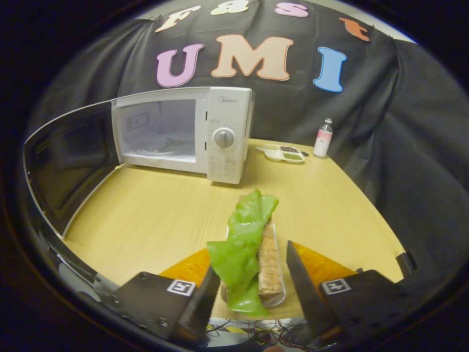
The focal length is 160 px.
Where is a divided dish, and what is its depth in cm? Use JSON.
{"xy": [283, 153], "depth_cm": 63.3}
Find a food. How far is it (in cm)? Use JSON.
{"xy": [248, 249], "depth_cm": 11.2}
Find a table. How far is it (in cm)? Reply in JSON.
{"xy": [148, 220], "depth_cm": 25.7}
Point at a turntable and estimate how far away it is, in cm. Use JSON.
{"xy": [165, 146], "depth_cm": 42.6}
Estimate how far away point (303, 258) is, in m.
0.107
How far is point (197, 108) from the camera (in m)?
0.305
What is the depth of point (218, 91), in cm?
26.0
